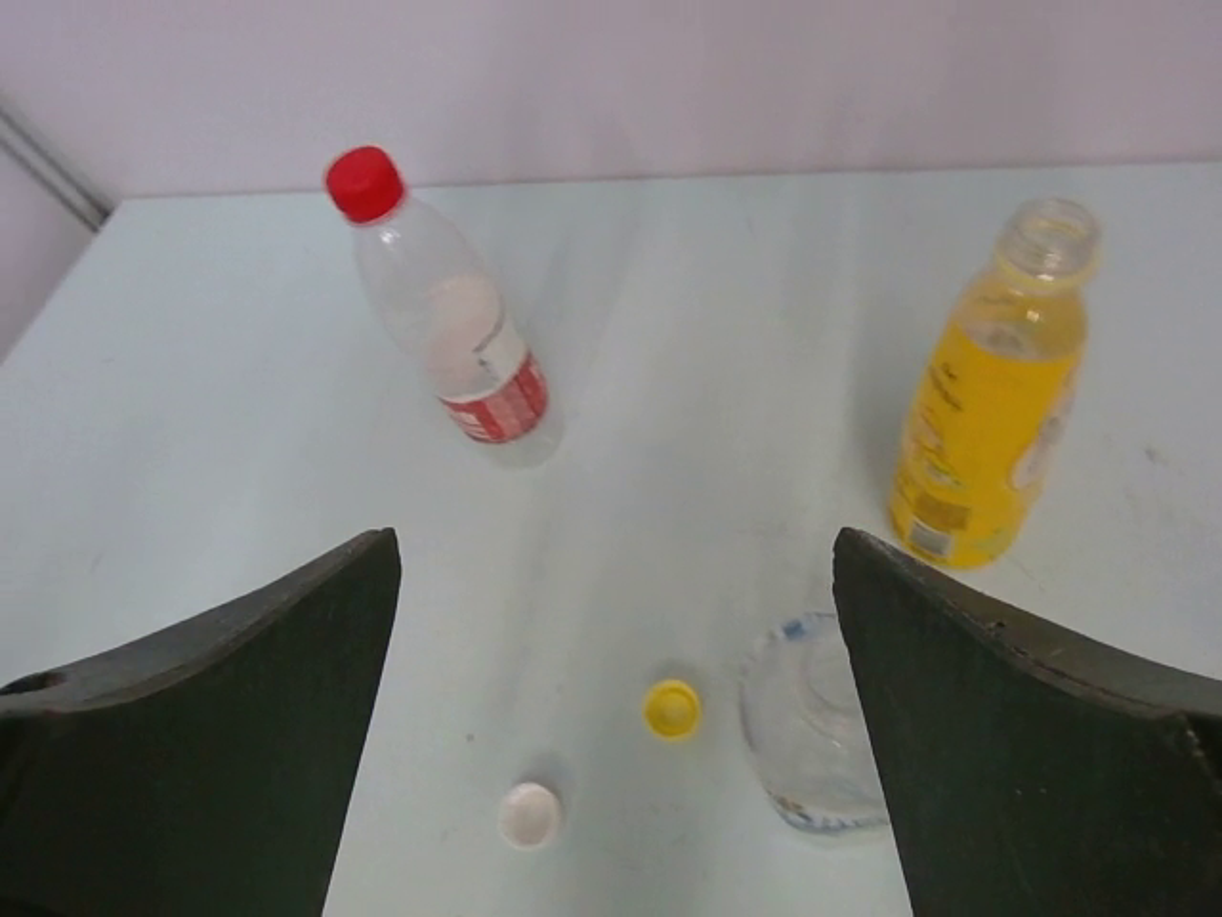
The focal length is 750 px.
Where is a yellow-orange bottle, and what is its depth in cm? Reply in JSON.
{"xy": [995, 396], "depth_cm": 28.1}
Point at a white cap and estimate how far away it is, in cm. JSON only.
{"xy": [531, 812], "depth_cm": 38.7}
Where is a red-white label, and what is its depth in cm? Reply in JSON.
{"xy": [503, 415], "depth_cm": 44.2}
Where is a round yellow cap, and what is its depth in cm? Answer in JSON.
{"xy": [673, 702], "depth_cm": 39.9}
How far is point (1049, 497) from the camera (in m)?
0.412
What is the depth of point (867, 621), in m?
0.130
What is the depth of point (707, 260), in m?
0.557
